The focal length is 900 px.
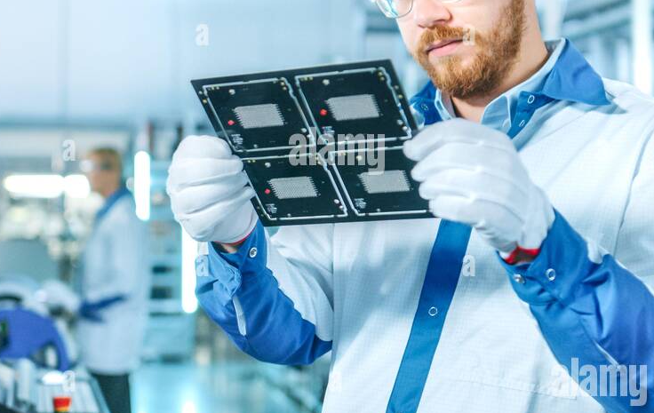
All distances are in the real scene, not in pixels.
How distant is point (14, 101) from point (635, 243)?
26.3 ft

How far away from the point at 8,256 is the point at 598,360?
22.2 ft

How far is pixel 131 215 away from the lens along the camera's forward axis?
434cm

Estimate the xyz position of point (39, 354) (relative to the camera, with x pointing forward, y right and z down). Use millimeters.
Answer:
(3840, -1224, 632)

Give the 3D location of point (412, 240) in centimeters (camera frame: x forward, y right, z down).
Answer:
(133, 13, 5)

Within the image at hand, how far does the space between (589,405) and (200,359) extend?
25.3ft

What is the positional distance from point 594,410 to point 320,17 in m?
8.40

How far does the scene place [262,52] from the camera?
894 cm

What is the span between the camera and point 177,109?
28.8 feet

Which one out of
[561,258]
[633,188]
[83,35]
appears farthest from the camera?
[83,35]

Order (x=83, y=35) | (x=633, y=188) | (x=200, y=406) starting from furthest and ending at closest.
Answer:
(x=83, y=35) → (x=200, y=406) → (x=633, y=188)

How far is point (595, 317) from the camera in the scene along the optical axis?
38.6 inches

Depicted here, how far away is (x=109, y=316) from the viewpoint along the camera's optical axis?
423 cm

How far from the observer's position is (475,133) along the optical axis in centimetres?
96

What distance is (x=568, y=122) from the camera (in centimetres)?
126

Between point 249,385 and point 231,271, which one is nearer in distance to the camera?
point 231,271

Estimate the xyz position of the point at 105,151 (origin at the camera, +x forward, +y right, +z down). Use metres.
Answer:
(4.62, -1.14, -0.28)

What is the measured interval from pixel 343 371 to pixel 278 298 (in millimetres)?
151

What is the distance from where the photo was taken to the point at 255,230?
4.05ft

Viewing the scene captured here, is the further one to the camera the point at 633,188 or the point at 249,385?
the point at 249,385

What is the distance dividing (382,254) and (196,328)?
793 centimetres

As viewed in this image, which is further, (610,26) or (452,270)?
(610,26)

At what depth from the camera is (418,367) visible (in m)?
1.23
